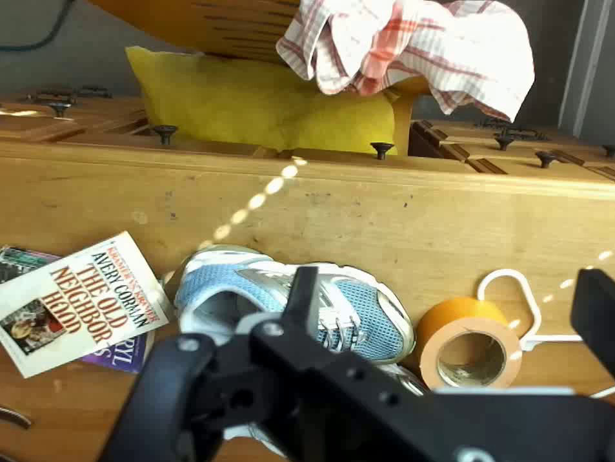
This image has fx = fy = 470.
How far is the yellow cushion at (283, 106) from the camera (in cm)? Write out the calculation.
Real size ≈ 38.9 cm
Edges: (142, 89), (394, 121)
Size in the image = √((394 - 142)² + (121 - 89)²) = 254 px
Distance = focal length × real size / size in the image = 470 × 38.9 / 254 = 72.0 cm
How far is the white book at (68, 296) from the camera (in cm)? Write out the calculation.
Real size ≈ 10.6 cm
Edges: (54, 262), (91, 352)
Size in the image = √((91 - 54)² + (352 - 262)²) = 97 px
Distance = focal length × real size / size in the image = 470 × 10.6 / 97 = 51.4 cm
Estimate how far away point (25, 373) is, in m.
0.52
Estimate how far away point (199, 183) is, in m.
0.51
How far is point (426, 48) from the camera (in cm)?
42.3
